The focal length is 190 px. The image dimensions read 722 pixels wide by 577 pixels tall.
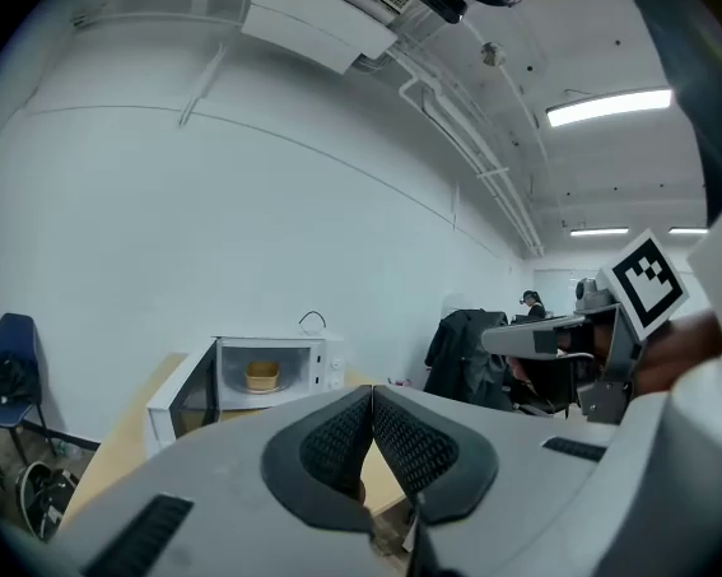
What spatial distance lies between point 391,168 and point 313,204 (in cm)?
82.2

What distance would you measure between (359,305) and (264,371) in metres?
0.806

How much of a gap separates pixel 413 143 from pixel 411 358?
212.8 centimetres

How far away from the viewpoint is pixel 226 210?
2.809ft

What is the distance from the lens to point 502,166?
1643 millimetres

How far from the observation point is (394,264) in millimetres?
1524

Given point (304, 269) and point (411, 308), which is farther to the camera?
point (411, 308)

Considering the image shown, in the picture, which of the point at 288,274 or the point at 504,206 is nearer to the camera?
the point at 288,274

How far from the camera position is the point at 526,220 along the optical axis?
2431 mm

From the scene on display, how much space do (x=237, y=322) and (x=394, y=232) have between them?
127.0 cm

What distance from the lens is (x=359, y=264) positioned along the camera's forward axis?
1.340m

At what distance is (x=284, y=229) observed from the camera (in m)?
1.045

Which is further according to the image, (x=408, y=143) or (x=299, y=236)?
(x=408, y=143)

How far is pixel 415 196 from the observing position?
1659mm

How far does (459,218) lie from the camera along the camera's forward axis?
210.4cm

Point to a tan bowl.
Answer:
(261, 375)

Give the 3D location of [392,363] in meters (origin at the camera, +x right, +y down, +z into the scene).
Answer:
(0.270, 0.642, 1.559)

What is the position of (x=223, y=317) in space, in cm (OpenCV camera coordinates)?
(-71.6, 15.0, 87.7)
